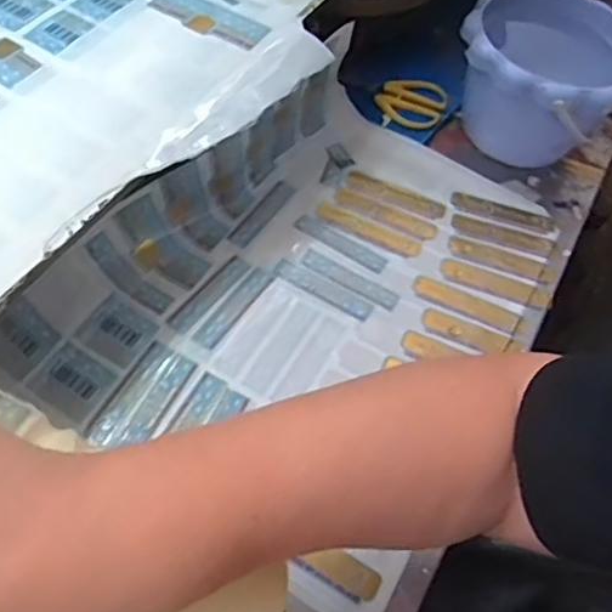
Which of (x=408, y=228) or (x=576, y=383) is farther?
(x=408, y=228)

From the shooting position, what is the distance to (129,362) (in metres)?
0.495

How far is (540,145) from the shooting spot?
616mm

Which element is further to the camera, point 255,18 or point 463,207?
point 463,207

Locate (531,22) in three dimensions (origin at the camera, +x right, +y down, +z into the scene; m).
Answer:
(0.221, -0.279, 0.674)

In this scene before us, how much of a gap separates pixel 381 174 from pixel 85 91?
0.289m

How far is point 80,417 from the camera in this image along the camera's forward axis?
483mm

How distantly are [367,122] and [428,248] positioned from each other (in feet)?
0.488

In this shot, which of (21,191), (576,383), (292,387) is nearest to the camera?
(576,383)

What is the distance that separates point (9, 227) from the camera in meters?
0.390

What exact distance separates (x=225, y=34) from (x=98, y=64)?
0.323 feet

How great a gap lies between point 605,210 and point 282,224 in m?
0.972

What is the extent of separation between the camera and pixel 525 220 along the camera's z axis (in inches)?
24.29

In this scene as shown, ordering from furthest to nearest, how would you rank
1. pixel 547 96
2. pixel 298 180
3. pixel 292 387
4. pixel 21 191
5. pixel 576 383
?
pixel 298 180 > pixel 547 96 > pixel 292 387 > pixel 21 191 > pixel 576 383

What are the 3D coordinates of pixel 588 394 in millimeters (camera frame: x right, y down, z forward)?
(129, 40, 322)

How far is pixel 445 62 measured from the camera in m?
0.736

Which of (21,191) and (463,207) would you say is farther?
(463,207)

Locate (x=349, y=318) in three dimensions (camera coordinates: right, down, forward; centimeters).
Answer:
(3.3, 0.9, 53.6)

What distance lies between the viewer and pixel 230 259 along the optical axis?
0.551 metres

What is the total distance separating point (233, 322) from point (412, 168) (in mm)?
241

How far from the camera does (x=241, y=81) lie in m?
0.479

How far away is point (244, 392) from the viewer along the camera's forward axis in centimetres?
49.4

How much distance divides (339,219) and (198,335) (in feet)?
0.542
